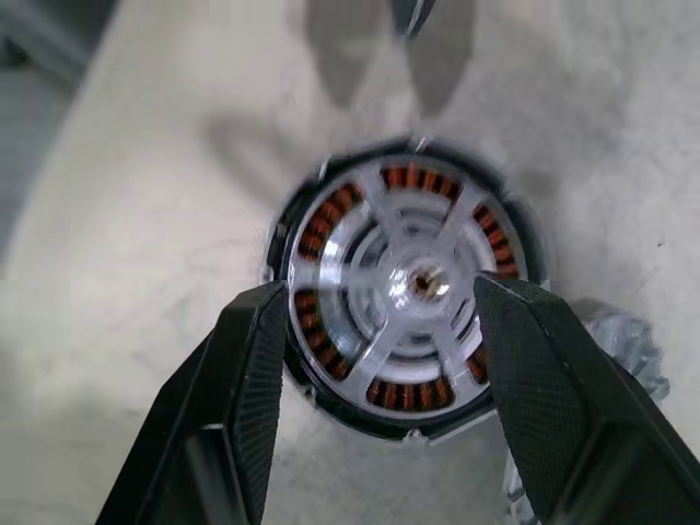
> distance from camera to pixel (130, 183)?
0.161m
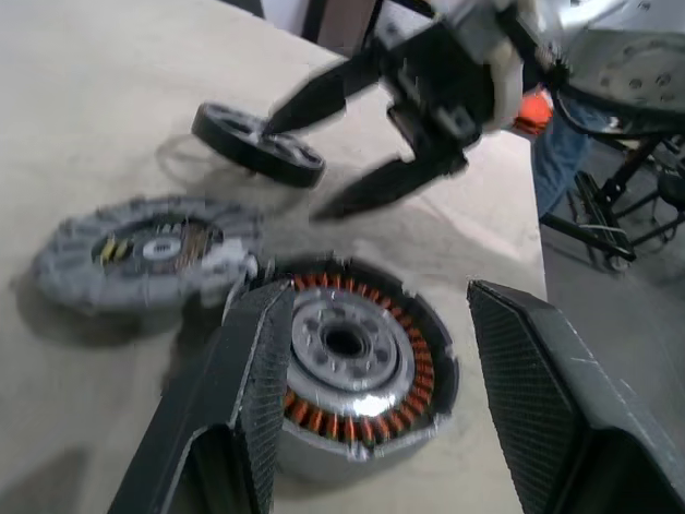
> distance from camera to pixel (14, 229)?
0.170m
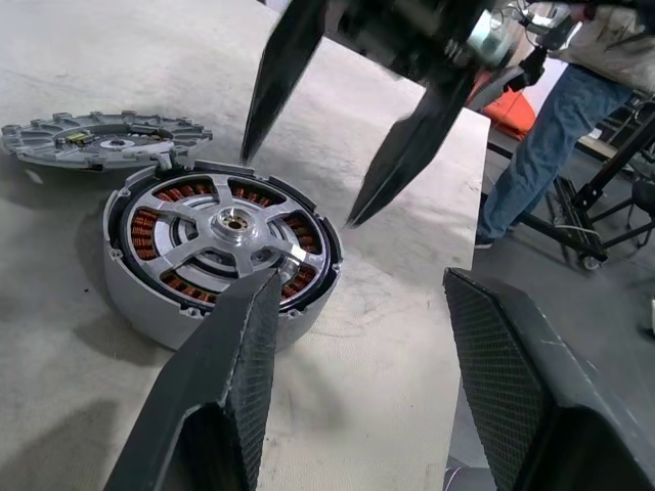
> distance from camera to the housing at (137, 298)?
0.135m
